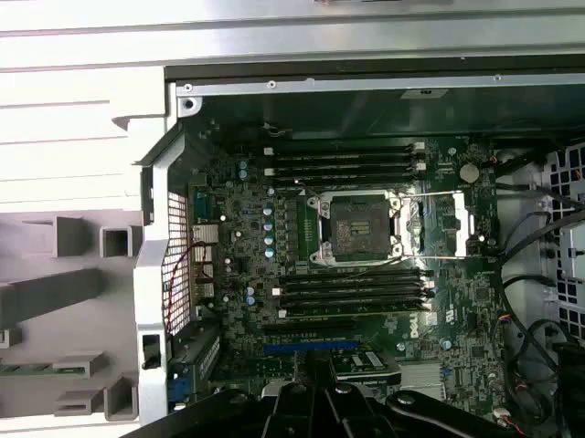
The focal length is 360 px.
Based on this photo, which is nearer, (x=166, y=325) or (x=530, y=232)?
(x=166, y=325)

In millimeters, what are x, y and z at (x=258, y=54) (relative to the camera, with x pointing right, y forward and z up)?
(-35, 385, 181)

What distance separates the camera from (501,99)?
0.25 m

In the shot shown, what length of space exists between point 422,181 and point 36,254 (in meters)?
0.40

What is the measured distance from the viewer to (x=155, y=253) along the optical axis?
0.710 feet

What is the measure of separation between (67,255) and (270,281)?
198 mm

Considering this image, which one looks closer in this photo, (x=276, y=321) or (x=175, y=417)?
(x=175, y=417)

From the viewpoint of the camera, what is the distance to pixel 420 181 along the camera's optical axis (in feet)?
1.20

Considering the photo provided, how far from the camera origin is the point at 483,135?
36.8cm

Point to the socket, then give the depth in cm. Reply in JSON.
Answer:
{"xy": [354, 228], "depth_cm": 36.2}

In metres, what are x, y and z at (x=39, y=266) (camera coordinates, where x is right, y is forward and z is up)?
(-0.259, 0.369, -0.044)

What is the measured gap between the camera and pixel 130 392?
1.170 feet

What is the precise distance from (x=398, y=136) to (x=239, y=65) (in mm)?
208

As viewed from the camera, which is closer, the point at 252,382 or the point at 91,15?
the point at 252,382

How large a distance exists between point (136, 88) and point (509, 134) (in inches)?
14.12

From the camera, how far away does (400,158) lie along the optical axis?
0.36m

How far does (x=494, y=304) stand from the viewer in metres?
0.36

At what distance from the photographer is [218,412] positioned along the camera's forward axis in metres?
0.10
